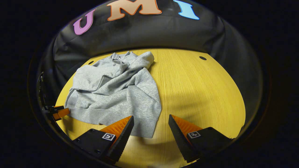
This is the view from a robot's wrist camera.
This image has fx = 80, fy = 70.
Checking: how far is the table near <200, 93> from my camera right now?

208 millimeters

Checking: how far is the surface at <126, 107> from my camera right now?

180 millimeters

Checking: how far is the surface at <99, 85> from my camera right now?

209 millimeters

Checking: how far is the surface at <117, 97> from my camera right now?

193 millimeters

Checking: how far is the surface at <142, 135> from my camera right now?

132 millimeters

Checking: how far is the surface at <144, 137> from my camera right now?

132 millimeters

